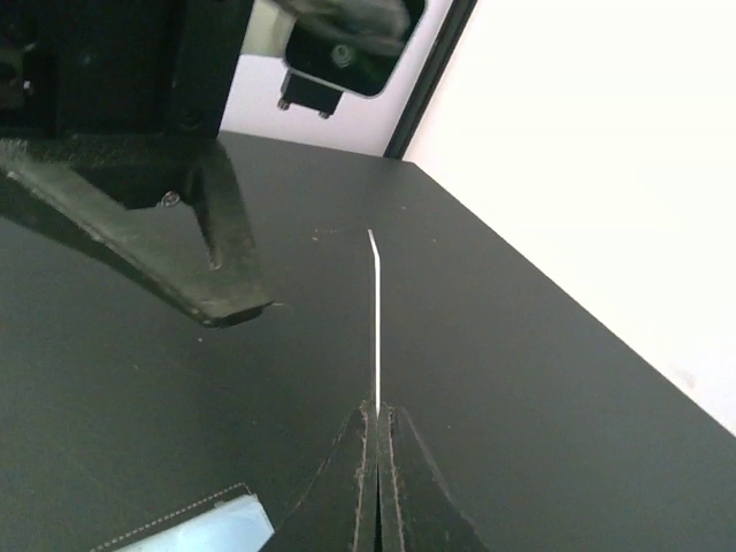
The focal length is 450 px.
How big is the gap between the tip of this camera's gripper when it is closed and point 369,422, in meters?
0.011

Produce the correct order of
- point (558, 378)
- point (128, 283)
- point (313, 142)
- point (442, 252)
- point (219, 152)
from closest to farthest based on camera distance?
1. point (219, 152)
2. point (128, 283)
3. point (558, 378)
4. point (442, 252)
5. point (313, 142)

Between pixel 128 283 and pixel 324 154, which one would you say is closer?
pixel 128 283

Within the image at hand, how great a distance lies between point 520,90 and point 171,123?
0.731 metres

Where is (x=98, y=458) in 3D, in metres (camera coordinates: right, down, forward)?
(-0.140, 0.096, 0.236)

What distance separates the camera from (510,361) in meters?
0.475

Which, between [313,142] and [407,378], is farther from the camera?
[313,142]

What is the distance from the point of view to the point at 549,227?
0.719 metres

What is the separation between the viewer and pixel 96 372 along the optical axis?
10.83 inches

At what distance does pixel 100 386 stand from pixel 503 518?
277mm

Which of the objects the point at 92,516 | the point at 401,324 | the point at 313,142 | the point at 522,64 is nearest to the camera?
the point at 92,516

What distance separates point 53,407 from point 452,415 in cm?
27.9

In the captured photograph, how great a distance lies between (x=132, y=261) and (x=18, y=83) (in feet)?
0.196

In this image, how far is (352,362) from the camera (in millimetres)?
375

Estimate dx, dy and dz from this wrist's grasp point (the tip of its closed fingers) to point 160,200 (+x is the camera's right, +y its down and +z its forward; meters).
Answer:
(-0.067, -0.058, 0.047)

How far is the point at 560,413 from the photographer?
435mm

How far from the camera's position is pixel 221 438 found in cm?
27.3

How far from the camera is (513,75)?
0.751m

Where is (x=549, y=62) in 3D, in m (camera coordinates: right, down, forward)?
(0.293, -0.338, 0.702)

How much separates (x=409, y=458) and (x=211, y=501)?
21.1cm

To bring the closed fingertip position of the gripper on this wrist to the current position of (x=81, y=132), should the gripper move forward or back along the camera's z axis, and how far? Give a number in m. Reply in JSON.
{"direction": "forward", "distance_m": 0.031}

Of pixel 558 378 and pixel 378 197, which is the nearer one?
pixel 558 378

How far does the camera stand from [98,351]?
287 mm

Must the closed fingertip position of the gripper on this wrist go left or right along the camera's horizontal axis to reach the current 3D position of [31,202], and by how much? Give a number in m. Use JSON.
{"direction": "left", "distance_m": 0.083}

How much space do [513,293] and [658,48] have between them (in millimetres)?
374

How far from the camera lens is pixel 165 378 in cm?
29.1

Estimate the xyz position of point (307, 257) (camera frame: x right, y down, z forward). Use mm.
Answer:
(-59, -22, 481)
